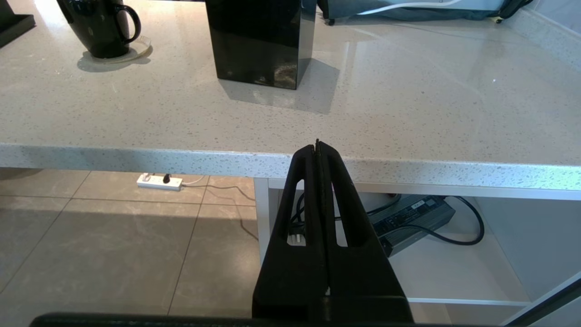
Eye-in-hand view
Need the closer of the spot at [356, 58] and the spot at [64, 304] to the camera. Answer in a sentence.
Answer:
In the comparison between the spot at [356, 58] and the spot at [64, 304], the closer to the camera is the spot at [356, 58].
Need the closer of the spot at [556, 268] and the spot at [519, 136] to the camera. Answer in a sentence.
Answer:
In the comparison between the spot at [556, 268] and the spot at [519, 136], the closer to the camera is the spot at [519, 136].
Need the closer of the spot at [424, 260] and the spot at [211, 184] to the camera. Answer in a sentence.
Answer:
In the comparison between the spot at [424, 260] and the spot at [211, 184], the closer to the camera is the spot at [424, 260].
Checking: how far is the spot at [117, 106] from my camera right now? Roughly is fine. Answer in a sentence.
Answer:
The image puts the spot at [117, 106] at a depth of 38cm.
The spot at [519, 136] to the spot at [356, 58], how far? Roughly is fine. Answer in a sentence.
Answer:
The estimated distance from the spot at [356, 58] to the spot at [519, 136] is 26cm.
